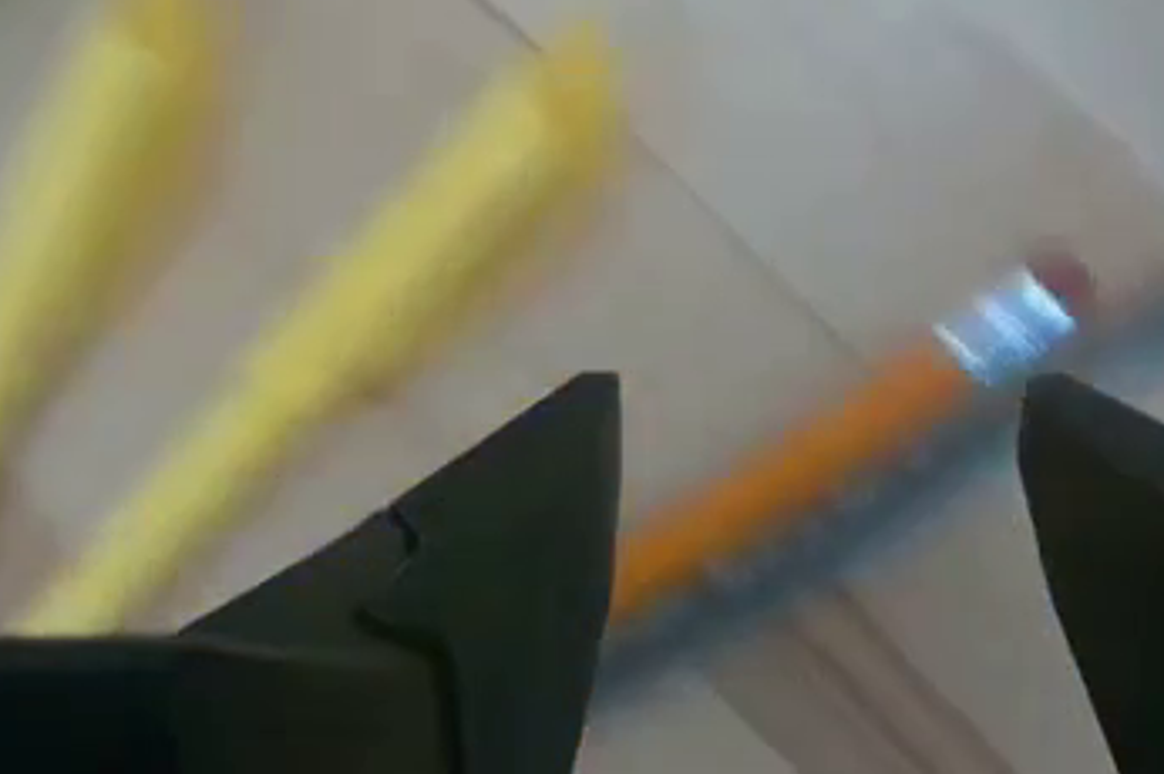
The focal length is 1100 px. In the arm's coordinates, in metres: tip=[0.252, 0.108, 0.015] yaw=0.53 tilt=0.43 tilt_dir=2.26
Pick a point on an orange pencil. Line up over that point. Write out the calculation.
Orange pencil: at (990, 341)
Where the gripper would land: (817, 391)
Error right in the picture ≈ 0.022 m
Error up in the picture ≈ 0.007 m
Picture right, in the arm's axes = (cos(yaw), sin(yaw)) = (cos(0.53), sin(0.53)) = (0.863, 0.506)
Picture up, in the arm's axes = (-sin(yaw), cos(yaw)) = (-0.506, 0.863)
Move = error right * picture right + error up * picture up = 0.022 * (0.863, 0.506) + 0.007 * (-0.506, 0.863) = (0.015, 0.017) m
Target = tip + move = (0.252, 0.108) + (0.015, 0.017) = (0.267, 0.125) m
Distance to move = sqrt(0.015^2 + 0.017^2) = 0.023 m
Lined up already (within 0.02 m)? 0.023 >= 0.02, so no
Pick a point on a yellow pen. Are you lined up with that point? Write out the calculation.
Yellow pen: at (526, 149)
Where the gripper would land: (817, 391)
Error right in the picture ≈ -0.039 m
Error up in the picture ≈ 0.032 m
Picture right, in the arm's axes = (cos(yaw), sin(yaw)) = (cos(0.53), sin(0.53)) = (0.863, 0.506)
Picture up, in the arm's axes = (-sin(yaw), cos(yaw)) = (-0.506, 0.863)
Move = error right * picture right + error up * picture up = -0.039 * (0.863, 0.506) + 0.032 * (-0.506, 0.863) = (-0.050, 0.008) m
Target = tip + move = (0.252, 0.108) + (-0.050, 0.008) = (0.202, 0.116) m
Distance to move = sqrt((-0.050)^2 + 0.008^2) = 0.051 m
Lined up (within 0.02 m)? 0.051 >= 0.02, so no
